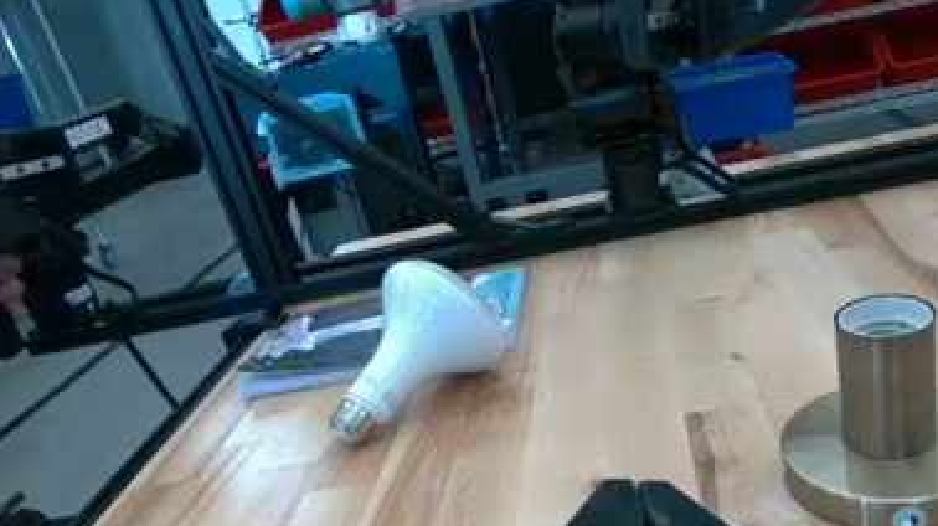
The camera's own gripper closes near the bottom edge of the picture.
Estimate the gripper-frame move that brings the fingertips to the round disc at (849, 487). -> 4.1 inches to the right, 4.1 inches down, 7.6 inches forward
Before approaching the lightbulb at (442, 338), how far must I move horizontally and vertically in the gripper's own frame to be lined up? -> 3.3 inches to the left, 4.0 inches down
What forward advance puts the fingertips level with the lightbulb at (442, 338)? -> roughly 14.6 inches
